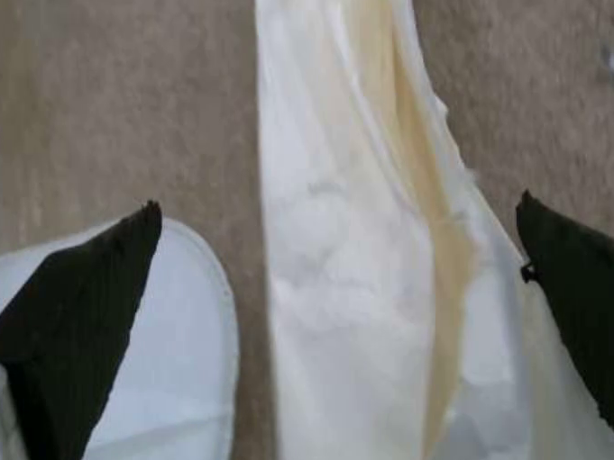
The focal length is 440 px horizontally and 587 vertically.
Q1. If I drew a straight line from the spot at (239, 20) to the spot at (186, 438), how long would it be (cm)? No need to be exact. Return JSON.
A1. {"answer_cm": 14}

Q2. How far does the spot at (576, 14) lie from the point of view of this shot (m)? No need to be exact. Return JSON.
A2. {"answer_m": 0.14}

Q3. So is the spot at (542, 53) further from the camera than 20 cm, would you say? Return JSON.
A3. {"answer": false}

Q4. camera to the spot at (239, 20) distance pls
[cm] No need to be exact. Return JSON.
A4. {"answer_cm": 20}

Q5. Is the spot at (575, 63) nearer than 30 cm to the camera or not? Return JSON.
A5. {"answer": true}

